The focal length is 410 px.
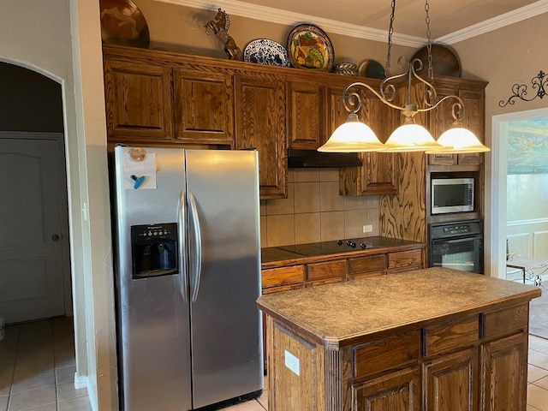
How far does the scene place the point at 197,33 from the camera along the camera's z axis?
10.7ft

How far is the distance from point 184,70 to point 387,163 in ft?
6.62

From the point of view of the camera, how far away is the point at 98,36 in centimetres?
238

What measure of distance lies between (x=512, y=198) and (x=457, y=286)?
14.0 feet

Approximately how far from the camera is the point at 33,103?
4.34 m

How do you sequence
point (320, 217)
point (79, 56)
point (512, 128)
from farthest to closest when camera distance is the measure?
point (512, 128)
point (320, 217)
point (79, 56)

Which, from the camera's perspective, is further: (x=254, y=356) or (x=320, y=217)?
(x=320, y=217)

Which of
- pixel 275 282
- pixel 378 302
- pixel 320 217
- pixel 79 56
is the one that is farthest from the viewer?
pixel 320 217

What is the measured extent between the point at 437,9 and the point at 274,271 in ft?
8.58

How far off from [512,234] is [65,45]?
18.8 feet

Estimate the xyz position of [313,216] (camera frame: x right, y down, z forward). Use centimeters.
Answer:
(37, 10, 381)

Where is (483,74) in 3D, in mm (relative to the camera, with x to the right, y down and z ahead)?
(2020, -1260, 3936)

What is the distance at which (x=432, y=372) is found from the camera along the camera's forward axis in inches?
70.8

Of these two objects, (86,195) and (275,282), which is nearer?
(86,195)

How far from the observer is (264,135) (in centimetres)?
318

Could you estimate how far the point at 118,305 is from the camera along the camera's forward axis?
247 centimetres

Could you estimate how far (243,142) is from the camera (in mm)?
3105

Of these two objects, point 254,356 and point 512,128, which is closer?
point 254,356

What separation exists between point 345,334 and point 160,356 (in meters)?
1.39

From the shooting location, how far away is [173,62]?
112 inches

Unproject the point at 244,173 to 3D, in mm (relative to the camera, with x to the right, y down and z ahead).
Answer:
(-193, -210, 2666)

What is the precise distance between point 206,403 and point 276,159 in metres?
1.81

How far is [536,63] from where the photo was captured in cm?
351
